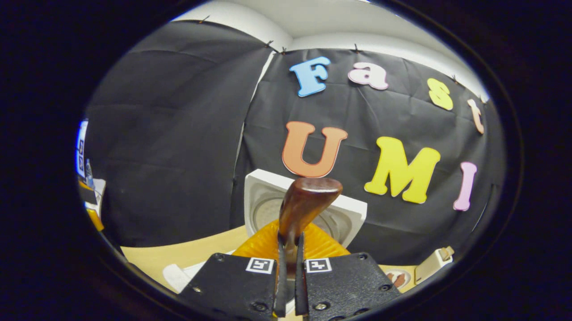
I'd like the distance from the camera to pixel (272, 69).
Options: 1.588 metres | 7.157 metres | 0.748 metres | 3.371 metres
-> 0.748 metres
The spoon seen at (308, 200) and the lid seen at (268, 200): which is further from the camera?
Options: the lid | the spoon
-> the lid
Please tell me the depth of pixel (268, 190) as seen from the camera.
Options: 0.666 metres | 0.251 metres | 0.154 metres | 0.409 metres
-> 0.251 metres
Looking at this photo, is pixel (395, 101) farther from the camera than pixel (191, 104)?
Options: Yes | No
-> No
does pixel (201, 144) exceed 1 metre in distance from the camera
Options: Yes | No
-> No
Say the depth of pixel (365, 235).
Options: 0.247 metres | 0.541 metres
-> 0.541 metres
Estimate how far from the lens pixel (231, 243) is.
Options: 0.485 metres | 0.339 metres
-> 0.485 metres
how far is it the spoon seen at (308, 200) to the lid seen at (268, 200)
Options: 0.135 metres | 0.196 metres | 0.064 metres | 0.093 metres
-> 0.196 metres
